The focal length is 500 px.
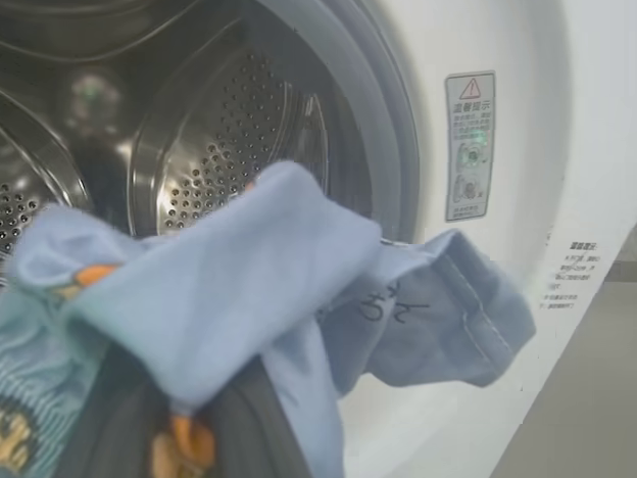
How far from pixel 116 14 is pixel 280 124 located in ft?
0.767

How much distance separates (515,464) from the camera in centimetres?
86.3

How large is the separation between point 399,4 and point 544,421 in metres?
0.940

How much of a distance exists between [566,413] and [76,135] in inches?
38.33

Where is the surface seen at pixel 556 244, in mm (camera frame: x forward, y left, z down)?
(310, -128, 3)

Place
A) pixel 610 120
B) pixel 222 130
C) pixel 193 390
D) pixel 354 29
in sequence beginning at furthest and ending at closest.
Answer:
1. pixel 222 130
2. pixel 610 120
3. pixel 354 29
4. pixel 193 390

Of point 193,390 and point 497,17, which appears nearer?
point 193,390

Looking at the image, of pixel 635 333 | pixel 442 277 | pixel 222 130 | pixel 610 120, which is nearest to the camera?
pixel 442 277

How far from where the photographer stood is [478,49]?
25.1 centimetres

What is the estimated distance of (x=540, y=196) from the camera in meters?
0.297

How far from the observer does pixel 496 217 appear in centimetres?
30.7

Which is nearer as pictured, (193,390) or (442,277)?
(193,390)

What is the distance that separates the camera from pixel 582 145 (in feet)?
0.920

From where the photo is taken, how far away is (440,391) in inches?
13.77

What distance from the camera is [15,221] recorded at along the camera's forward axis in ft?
1.758

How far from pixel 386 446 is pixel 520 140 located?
212 millimetres

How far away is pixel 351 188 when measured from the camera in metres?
0.285

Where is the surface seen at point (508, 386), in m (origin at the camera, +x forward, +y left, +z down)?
(0.360, -0.120, 0.096)

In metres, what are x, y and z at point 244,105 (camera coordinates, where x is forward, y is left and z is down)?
(0.592, 0.088, -0.160)

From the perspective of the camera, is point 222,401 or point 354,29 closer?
point 222,401

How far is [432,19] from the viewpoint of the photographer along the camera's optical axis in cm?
23.4

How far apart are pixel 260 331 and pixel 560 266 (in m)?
0.280

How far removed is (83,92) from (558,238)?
44.6 cm
